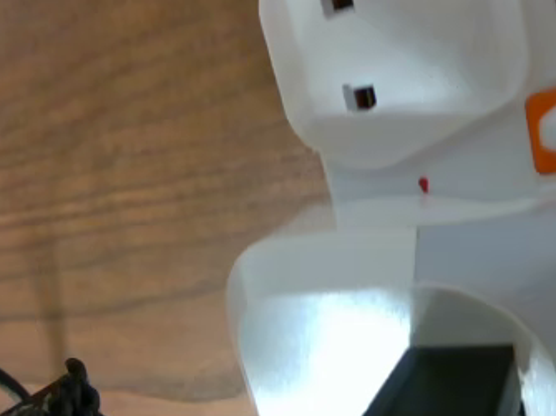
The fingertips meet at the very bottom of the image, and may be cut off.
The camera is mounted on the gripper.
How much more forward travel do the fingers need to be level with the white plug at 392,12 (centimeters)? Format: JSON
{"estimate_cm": 3}

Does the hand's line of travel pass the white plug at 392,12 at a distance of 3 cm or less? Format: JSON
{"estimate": false}

